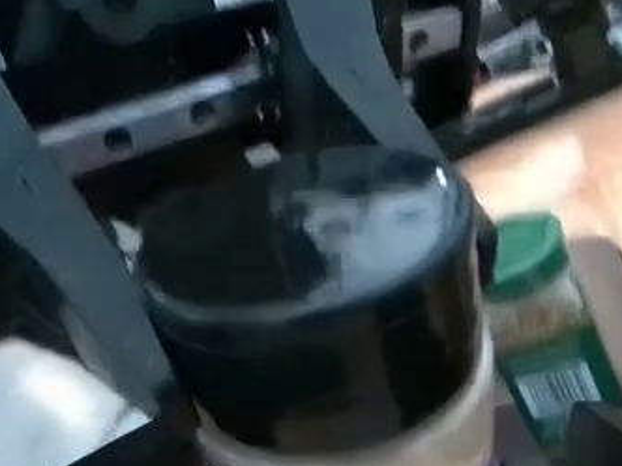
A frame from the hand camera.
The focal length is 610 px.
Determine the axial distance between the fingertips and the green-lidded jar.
12.6 centimetres
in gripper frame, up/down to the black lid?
Up by 3.7 centimetres
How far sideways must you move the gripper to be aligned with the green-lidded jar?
Right by 7.9 centimetres
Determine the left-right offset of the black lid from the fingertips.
Left by 1.3 centimetres
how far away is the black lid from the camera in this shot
6.7 centimetres
